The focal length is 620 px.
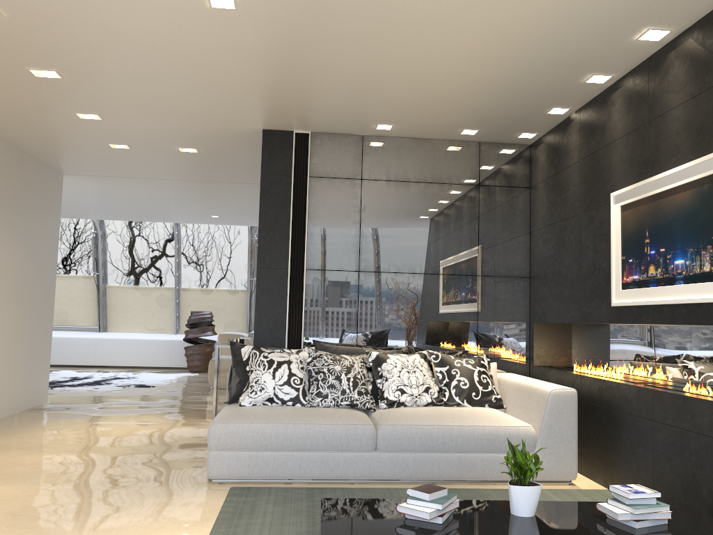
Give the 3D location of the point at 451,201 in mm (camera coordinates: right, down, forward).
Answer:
(913, -632, 5932)

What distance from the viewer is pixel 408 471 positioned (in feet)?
14.1

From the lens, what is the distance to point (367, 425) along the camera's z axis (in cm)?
432

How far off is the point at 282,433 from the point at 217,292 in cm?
946

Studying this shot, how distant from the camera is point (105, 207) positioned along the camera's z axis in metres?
10.4

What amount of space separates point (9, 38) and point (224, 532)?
3383 millimetres

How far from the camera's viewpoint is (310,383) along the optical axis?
16.7 ft

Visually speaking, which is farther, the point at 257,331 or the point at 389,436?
the point at 257,331

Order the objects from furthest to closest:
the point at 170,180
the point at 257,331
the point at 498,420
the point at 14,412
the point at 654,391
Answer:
the point at 170,180
the point at 14,412
the point at 257,331
the point at 498,420
the point at 654,391

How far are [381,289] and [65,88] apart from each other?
315cm

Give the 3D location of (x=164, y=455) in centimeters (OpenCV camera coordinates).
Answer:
(-155, 152, 500)

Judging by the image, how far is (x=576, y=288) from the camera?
495cm

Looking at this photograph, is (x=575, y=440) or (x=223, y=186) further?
(x=223, y=186)

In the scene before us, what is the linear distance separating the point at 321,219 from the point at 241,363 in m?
1.56

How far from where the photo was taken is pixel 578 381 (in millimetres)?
4861

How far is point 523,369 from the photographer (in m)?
5.87

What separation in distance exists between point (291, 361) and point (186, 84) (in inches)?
90.6

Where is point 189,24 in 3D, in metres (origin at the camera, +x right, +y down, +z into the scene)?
(-1.02, -1.48, 3.77)

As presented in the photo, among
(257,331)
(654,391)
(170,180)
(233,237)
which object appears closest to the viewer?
(654,391)

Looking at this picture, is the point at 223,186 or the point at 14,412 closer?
the point at 14,412

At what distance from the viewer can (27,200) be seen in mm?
6950

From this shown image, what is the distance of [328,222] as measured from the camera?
5799 mm

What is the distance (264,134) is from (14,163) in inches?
115
